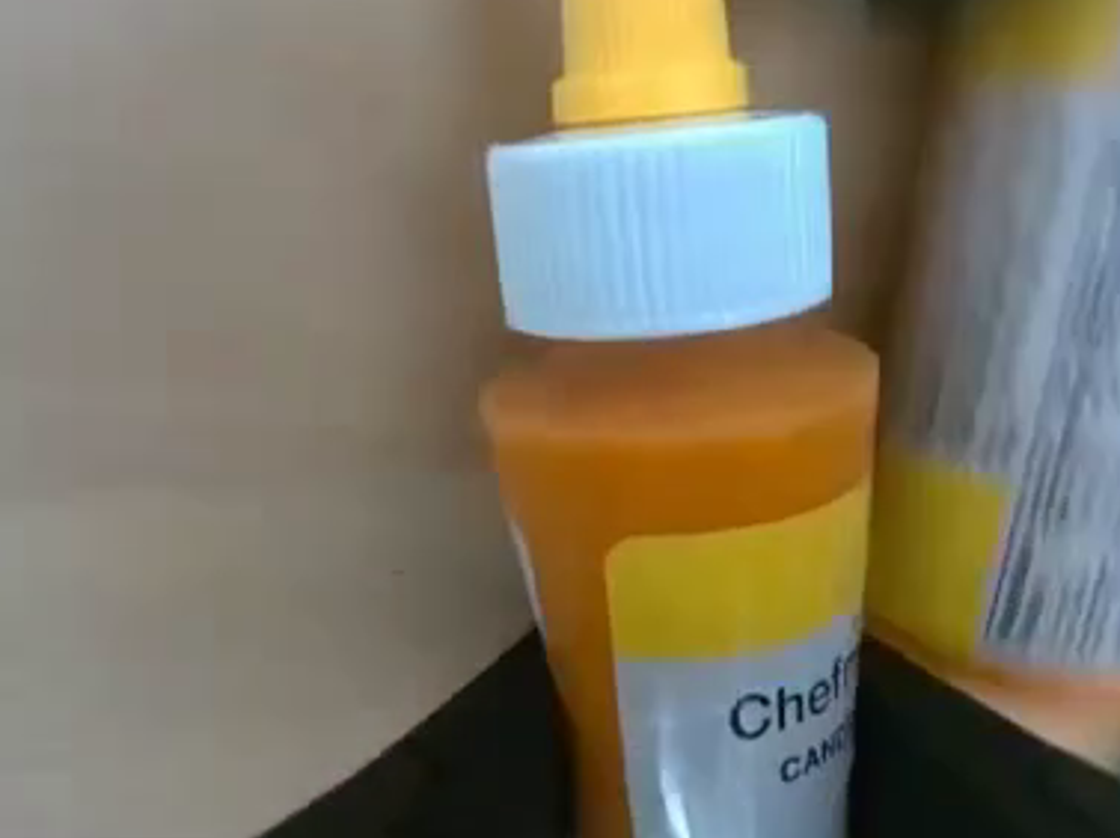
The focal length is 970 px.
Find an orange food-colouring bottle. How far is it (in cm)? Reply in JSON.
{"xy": [675, 420], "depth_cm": 6.8}
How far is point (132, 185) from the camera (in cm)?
7.0
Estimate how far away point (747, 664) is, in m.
0.073
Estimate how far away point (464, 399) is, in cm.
8.5
